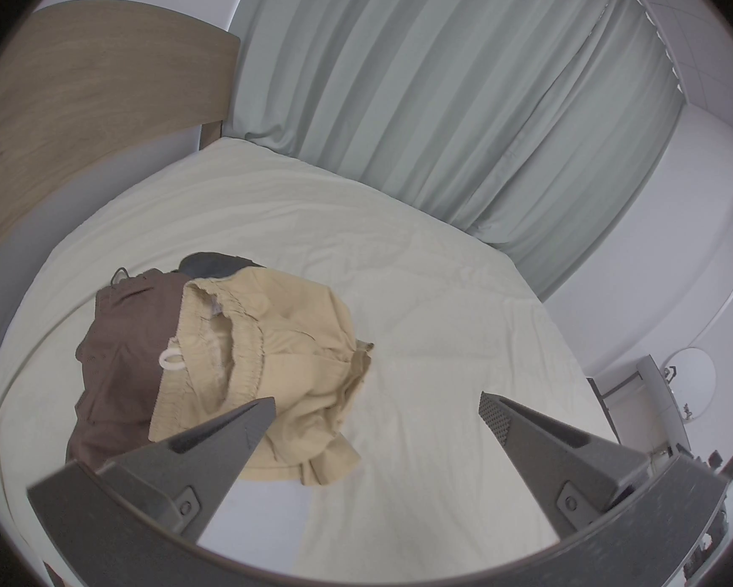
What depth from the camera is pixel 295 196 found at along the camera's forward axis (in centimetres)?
66.3

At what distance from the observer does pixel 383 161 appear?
1.020 m

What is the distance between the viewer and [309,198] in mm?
691

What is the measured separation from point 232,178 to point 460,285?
0.838m

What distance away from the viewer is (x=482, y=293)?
77.4 centimetres

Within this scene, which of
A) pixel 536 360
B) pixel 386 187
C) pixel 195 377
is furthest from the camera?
pixel 386 187

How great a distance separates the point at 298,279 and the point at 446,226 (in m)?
1.095

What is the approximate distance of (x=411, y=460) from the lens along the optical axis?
11.05 inches

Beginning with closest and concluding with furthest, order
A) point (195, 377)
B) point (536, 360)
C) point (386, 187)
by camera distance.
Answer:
point (195, 377) < point (536, 360) < point (386, 187)

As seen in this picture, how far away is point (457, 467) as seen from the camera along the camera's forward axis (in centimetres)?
29.4

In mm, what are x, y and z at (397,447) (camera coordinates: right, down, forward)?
(46, 234, 290)

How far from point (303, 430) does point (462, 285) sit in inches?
27.24

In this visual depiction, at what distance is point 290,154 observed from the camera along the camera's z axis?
3.096 feet

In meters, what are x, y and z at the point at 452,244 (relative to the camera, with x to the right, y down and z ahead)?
(0.416, -0.239, 1.008)

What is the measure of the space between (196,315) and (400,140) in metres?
1.115

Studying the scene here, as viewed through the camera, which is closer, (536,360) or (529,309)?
(536,360)

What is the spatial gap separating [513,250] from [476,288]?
100.6 centimetres

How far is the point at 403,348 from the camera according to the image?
42.9 centimetres

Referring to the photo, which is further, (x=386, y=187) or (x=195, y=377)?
(x=386, y=187)

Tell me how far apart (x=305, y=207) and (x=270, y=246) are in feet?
0.793

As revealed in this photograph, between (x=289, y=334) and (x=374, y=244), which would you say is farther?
(x=374, y=244)

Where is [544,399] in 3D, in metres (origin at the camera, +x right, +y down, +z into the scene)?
(0.524, 0.318, 0.492)

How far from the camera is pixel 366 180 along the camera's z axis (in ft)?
3.600
